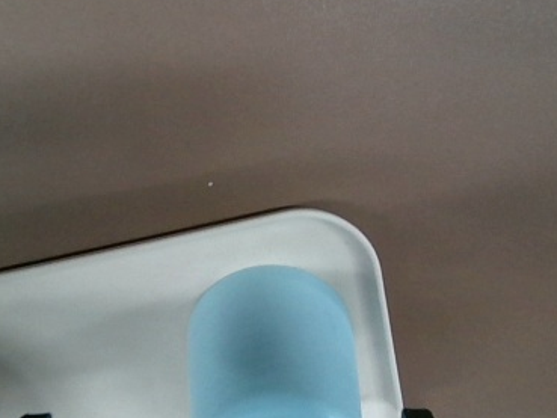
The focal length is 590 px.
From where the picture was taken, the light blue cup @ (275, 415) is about 18.4 centimeters away.
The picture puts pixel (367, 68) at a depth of 24.1 centimeters.
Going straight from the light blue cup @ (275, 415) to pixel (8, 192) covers 14.8 centimeters.
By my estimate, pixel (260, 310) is 23.0 centimeters from the camera.
